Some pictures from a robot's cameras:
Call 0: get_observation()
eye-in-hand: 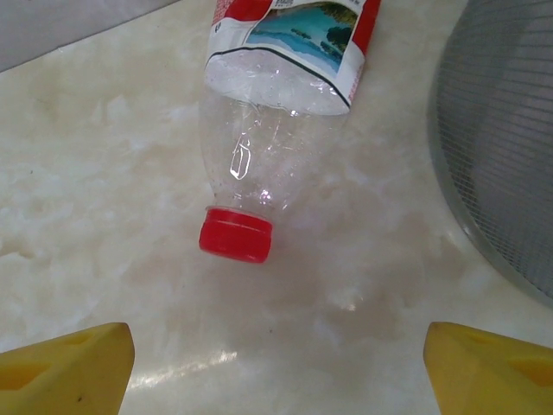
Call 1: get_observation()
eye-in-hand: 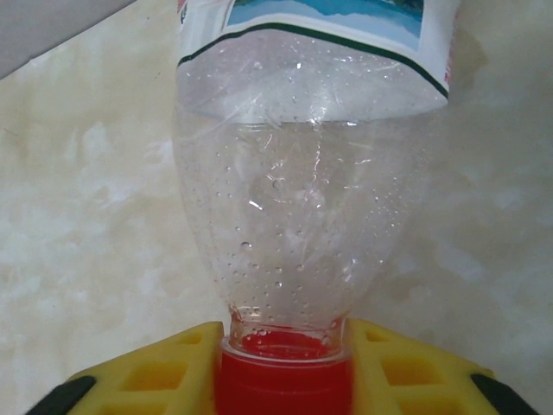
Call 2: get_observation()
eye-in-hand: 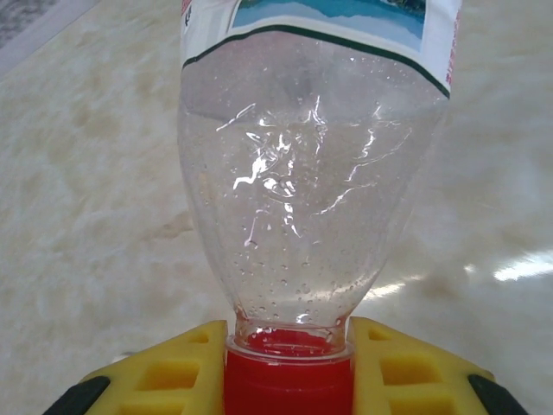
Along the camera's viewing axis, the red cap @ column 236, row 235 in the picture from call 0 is 14.9 cm out.
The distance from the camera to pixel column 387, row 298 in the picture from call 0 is 17.2 cm.
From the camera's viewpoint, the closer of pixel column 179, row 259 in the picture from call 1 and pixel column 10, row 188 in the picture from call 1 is pixel column 179, row 259 in the picture from call 1.
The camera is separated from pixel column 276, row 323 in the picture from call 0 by 17.5 cm.
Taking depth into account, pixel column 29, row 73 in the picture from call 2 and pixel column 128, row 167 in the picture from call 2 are 36.0 cm apart.
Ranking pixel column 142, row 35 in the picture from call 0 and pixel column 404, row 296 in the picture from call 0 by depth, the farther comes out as pixel column 142, row 35 in the picture from call 0.
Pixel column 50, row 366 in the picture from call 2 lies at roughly 45.6 cm from the camera.
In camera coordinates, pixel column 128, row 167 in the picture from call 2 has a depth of 45.9 cm.
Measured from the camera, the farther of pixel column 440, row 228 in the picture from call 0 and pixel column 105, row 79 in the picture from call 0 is pixel column 105, row 79 in the picture from call 0.
